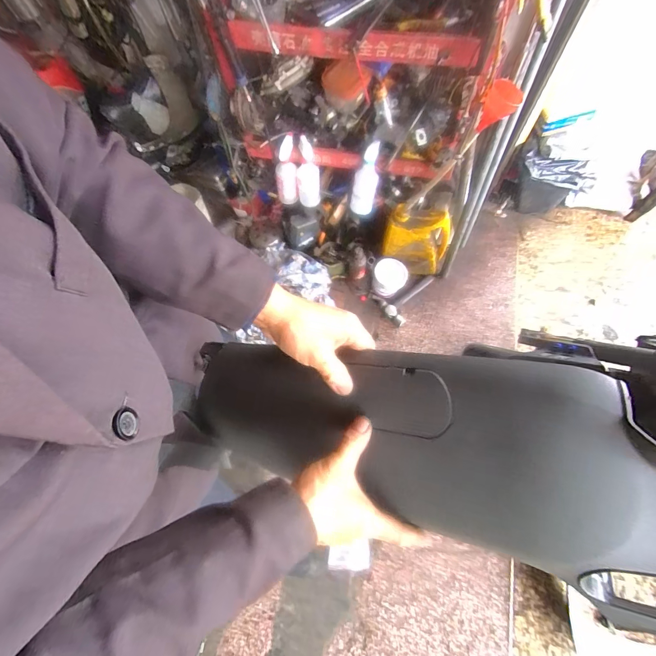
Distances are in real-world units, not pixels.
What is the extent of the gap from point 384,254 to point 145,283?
110.5 cm

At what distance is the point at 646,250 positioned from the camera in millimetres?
1466

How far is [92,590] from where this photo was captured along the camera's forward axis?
0.23m

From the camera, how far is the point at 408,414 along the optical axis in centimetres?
33.0

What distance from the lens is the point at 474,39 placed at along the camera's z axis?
753 mm

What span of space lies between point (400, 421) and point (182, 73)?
143.3 cm

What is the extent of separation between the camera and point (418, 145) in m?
1.06

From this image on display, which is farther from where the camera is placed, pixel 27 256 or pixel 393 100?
pixel 393 100

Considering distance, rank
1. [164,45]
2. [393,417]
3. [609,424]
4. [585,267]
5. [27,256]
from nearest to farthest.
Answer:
[27,256]
[609,424]
[393,417]
[164,45]
[585,267]

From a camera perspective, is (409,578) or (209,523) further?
(409,578)

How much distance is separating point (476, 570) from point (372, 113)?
1430mm

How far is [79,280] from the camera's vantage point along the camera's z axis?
172 millimetres

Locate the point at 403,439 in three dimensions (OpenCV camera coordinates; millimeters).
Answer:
(72, 106, 328)

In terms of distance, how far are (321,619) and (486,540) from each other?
989 mm

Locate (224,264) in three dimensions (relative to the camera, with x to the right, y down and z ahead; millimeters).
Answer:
(-92, -57, 304)

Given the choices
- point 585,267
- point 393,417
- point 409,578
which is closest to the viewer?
point 393,417

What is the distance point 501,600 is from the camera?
101.1 cm

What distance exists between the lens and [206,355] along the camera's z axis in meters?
0.49

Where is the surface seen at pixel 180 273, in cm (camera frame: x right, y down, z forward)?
(-13.0, -4.8, 30.1)

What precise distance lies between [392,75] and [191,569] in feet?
4.33

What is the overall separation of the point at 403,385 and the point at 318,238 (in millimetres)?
1165

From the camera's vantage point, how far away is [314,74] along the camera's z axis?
3.420 ft

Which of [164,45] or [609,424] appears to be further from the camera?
[164,45]
